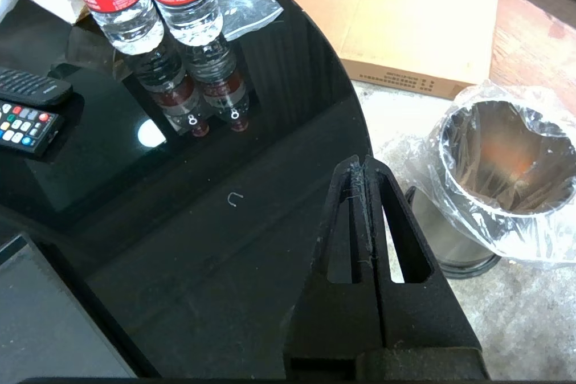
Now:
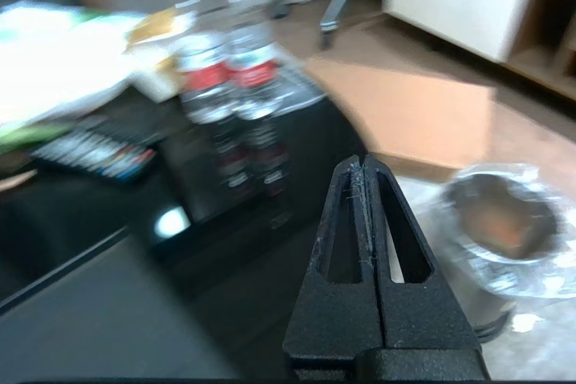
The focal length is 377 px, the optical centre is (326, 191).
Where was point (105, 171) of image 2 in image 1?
[4, 135]
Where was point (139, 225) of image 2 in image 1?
[57, 209]
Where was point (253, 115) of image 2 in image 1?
[197, 39]
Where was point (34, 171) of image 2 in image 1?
out of view
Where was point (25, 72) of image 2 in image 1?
out of view
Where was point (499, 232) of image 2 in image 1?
[503, 167]
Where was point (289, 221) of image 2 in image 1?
[247, 197]
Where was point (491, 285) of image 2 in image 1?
[490, 243]
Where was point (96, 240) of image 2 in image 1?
[3, 233]
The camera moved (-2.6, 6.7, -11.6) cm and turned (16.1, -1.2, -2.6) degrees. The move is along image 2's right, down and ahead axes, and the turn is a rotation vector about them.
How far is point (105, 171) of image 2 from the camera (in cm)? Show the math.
In image 1: (4, 135)
Lens distortion: small
With the camera's turn undone = (4, 135) rotated by (-16.1, 1.2, 2.6) degrees = (20, 228)
Parallax in x = 20 − 105 = -85 px
Pixels from centre = 20 − 326 = -306 px
Depth = (focal length × move right − pixels from centre × move ahead) ÷ parallax = (377 × (-2.6) − (-306) × (-11.6)) ÷ (-85) = (-980.2 − 3549.6) ÷ (-85) = -4529.8 ÷ (-85) = 53.3 cm
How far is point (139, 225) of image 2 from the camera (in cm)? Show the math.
In image 1: (57, 209)
Lens distortion: small
With the camera's turn undone = (57, 209) rotated by (-16.1, 1.2, 2.6) degrees = (53, 306)
Parallax in x = 53 − 139 = -86 px
Pixels from centre = 53 − 326 = -273 px
Depth = (focal length × move right − pixels from centre × move ahead) ÷ parallax = (377 × (-2.6) − (-273) × (-11.6)) ÷ (-86) = (-980.2 − 3166.8) ÷ (-86) = -4147 ÷ (-86) = 48.2 cm
